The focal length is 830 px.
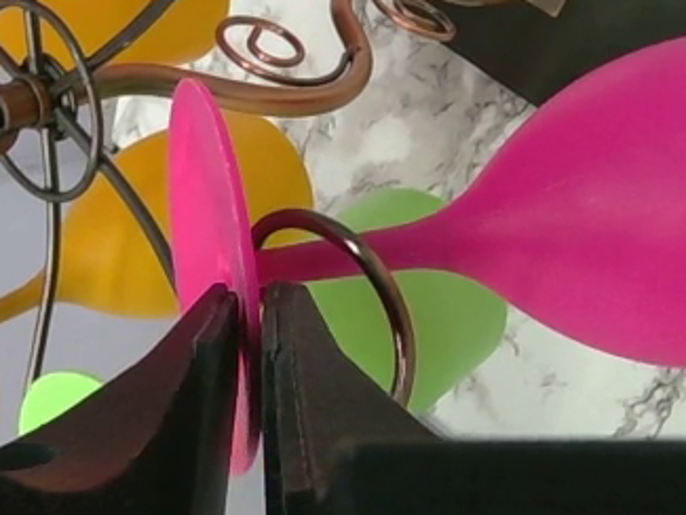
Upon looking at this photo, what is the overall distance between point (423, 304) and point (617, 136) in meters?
0.134

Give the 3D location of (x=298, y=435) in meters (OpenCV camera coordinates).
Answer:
(-0.005, 0.018, 0.083)

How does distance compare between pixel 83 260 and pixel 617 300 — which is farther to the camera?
pixel 83 260

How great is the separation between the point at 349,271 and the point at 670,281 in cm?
6.4

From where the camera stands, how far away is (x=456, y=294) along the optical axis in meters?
0.304

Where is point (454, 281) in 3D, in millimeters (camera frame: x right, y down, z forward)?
(40, 8, 304)

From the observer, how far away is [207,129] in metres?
0.147

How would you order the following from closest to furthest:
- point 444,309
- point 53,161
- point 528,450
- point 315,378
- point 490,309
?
1. point 528,450
2. point 315,378
3. point 53,161
4. point 444,309
5. point 490,309

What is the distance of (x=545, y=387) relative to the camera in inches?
21.18

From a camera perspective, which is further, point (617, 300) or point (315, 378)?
point (617, 300)

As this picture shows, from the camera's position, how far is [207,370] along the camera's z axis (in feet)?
0.349

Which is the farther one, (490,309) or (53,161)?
(490,309)

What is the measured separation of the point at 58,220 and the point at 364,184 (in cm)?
36.0

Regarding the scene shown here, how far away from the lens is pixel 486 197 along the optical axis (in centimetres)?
17.5

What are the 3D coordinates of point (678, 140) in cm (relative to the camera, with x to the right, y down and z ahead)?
(6.5, -2.3, 16.4)

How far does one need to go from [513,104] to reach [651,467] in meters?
0.467

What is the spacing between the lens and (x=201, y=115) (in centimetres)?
14.8

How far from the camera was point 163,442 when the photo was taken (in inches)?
3.16

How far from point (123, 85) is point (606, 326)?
5.55 inches

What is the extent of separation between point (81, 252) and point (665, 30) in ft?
0.960

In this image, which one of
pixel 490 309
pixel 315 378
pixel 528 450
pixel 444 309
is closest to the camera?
pixel 528 450

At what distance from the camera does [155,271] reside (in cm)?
31.7

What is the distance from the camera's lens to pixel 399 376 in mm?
150
